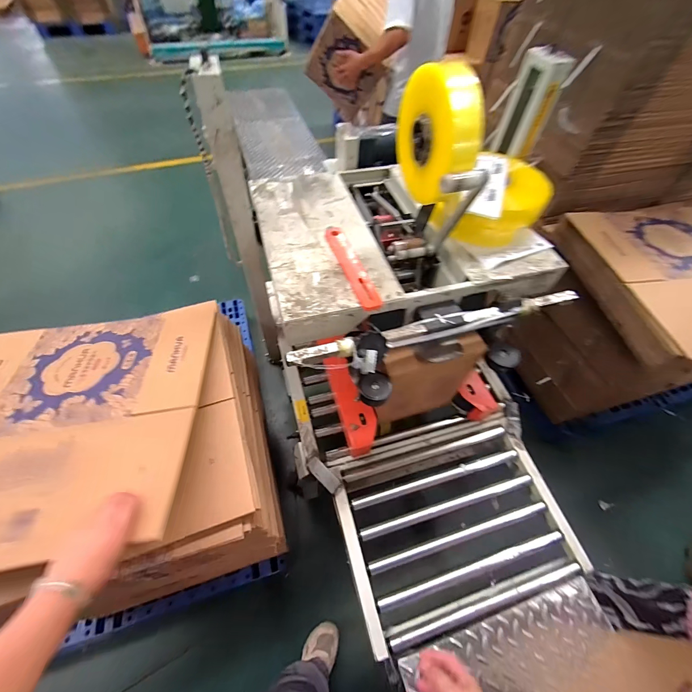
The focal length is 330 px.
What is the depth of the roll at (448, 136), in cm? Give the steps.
Edges: (434, 62), (434, 204)
Real span ≈ 25.7 cm
Span in pixels = 204 - 62 = 142 px
Depth = focal length * real span / span in pixels = 330 * 25.7 / 142 = 59.7 cm
